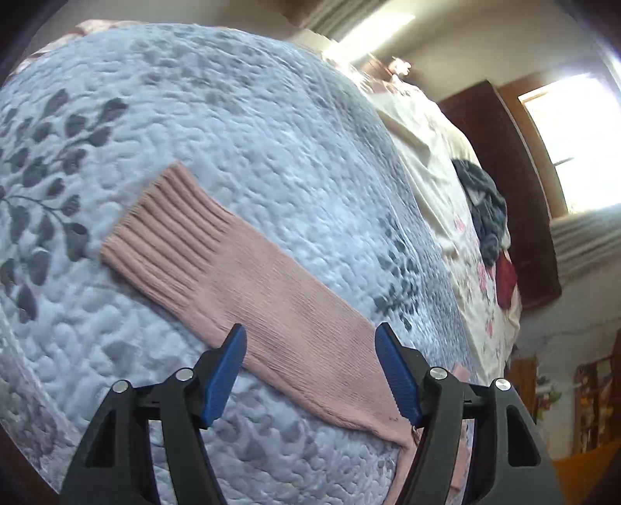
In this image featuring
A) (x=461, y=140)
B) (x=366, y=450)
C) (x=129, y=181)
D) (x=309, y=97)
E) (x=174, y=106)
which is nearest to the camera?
(x=129, y=181)

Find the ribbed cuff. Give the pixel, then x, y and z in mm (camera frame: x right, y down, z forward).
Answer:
(163, 232), at (-101, -22, 141)

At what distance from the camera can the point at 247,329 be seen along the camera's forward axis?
0.565 ft

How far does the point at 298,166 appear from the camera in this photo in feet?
0.861

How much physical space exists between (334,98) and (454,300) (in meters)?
0.553

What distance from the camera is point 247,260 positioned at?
0.191 metres

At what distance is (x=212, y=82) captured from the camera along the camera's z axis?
0.189 metres

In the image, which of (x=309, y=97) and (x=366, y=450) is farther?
(x=309, y=97)

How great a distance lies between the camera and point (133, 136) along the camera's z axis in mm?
128

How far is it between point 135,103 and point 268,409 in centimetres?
27.9

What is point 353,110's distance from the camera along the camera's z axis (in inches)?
14.96

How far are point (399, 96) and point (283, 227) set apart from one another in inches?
34.96

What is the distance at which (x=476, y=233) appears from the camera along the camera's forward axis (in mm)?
914

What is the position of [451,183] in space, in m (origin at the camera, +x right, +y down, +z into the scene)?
(0.556, -0.318, 0.786)

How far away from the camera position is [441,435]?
44 millimetres

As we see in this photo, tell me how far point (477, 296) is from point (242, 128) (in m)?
0.944

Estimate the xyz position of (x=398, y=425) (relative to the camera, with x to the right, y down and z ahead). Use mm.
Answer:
(132, 241, 282)

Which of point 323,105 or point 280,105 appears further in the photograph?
point 323,105
